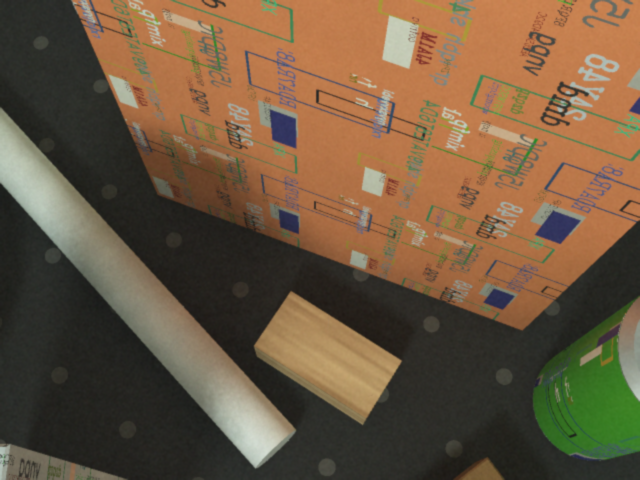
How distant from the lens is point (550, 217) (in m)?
0.315

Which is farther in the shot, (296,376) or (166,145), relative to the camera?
(296,376)

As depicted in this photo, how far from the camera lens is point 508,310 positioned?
0.428m

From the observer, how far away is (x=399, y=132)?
0.976ft

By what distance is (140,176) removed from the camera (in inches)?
18.59

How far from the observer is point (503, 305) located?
1.391 feet

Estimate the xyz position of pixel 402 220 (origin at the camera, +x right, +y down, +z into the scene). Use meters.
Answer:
(0.033, -0.008, 0.371)

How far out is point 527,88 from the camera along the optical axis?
0.801ft

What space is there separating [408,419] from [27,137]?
0.235m

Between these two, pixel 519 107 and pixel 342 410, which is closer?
pixel 519 107

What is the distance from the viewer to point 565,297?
0.455 m

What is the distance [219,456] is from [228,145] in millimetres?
153

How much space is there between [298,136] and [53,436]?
0.662 feet

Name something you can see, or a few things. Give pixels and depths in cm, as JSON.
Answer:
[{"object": "block", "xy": [326, 357], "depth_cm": 41.9}]

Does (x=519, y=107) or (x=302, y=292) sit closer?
(x=519, y=107)

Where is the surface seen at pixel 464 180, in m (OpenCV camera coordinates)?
(0.049, -0.020, 0.313)

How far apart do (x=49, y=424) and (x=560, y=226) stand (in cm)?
25.7

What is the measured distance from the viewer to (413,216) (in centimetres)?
36.2
